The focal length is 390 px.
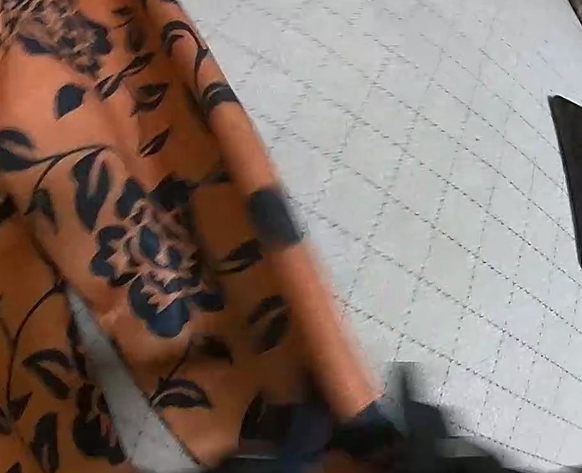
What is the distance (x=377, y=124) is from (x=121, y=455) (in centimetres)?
21.6

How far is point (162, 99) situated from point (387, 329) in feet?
0.52

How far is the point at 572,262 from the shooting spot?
243 millimetres

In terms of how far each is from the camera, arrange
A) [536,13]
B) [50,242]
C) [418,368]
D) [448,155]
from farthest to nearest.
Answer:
[536,13] → [448,155] → [418,368] → [50,242]

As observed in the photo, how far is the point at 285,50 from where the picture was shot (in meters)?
0.22

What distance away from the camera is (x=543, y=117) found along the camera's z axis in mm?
270

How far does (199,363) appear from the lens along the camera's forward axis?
154mm

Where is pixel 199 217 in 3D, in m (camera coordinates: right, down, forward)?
(-0.037, -0.008, 0.157)

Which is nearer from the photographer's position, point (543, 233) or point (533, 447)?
point (533, 447)

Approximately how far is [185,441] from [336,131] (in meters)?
0.17

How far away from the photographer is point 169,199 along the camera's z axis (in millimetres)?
164

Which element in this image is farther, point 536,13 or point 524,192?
point 536,13

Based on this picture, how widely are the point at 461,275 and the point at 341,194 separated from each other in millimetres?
85

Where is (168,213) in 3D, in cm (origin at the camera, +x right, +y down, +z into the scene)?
(-5.2, -1.0, 16.2)

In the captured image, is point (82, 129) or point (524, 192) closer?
point (82, 129)

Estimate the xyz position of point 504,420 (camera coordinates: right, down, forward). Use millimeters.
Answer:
(130, 113, 199)

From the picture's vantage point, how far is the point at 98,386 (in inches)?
5.90

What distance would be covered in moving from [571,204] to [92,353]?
336 mm

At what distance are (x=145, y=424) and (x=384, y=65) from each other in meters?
0.24

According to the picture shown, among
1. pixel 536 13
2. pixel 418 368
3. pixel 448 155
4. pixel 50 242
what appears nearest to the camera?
pixel 50 242

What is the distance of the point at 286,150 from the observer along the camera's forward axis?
0.661 ft

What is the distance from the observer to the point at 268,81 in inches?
8.22

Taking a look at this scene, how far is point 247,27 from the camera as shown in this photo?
0.702 feet
